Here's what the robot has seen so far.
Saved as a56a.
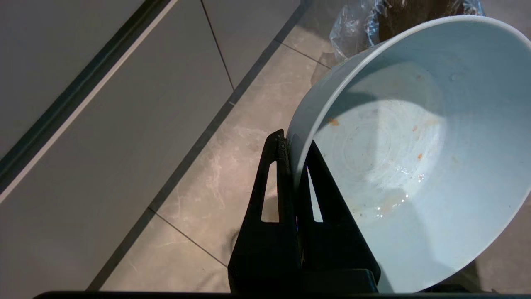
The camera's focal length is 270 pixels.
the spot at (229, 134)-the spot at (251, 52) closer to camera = The spot at (251, 52).
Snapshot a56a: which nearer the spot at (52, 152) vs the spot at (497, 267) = The spot at (52, 152).
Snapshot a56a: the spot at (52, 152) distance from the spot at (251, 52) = 17 inches.
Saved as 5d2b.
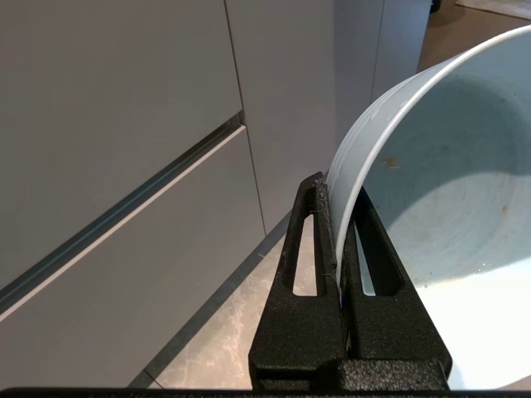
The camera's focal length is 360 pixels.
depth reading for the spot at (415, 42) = 41 inches.
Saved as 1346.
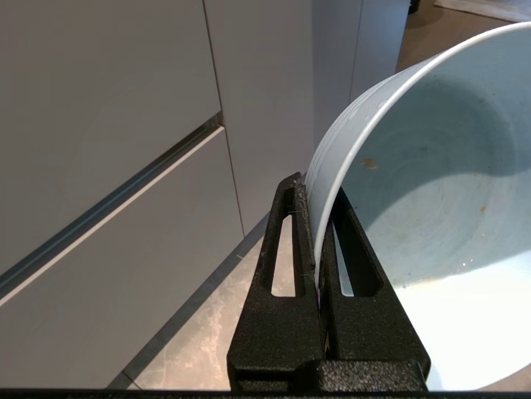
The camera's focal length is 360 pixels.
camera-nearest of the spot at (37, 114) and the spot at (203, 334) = The spot at (37, 114).
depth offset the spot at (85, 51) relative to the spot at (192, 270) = -13 inches.
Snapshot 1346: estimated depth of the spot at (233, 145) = 25 inches.
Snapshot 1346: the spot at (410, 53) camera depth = 60 inches.
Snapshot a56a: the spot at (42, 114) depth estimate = 11 inches.
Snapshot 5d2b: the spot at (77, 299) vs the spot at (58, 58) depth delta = 5 inches.
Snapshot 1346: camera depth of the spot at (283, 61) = 26 inches.
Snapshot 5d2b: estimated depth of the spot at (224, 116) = 22 inches.
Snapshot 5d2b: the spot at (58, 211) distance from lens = 16 inches.
